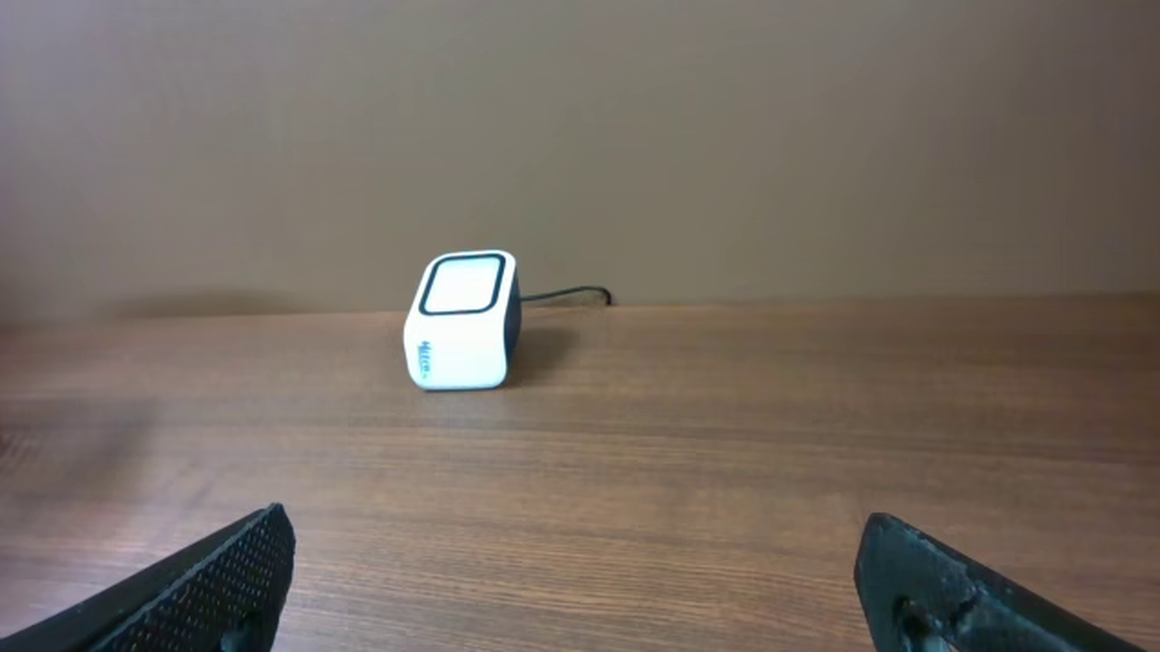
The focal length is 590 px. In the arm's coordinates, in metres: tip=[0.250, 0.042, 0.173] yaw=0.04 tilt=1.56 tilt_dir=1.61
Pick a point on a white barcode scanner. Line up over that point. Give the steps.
White barcode scanner: pixel (461, 332)
Going straight down, the gripper lands: below the image
Gap right in the image ≈ -0.112 m
Gap up in the image ≈ 0.375 m
Image right, in the arm's axes = (cos(yaw), sin(yaw)) = (cos(0.04), sin(0.04)) = (0.999, 0.040)
Image up, in the arm's axes = (-sin(yaw), cos(yaw)) = (-0.040, 0.999)
Move = gap right × image right + gap up × image up = -0.112 × (0.999, 0.040) + 0.375 × (-0.040, 0.999) = (-0.127, 0.370) m
Target = tip + move = (0.250, 0.042) + (-0.127, 0.370) = (0.123, 0.412) m
Length of the move = √((-0.127)² + 0.370²) = 0.391 m
Lined up to begin with (within 0.02 m)? 0.391 ≥ 0.02, so no
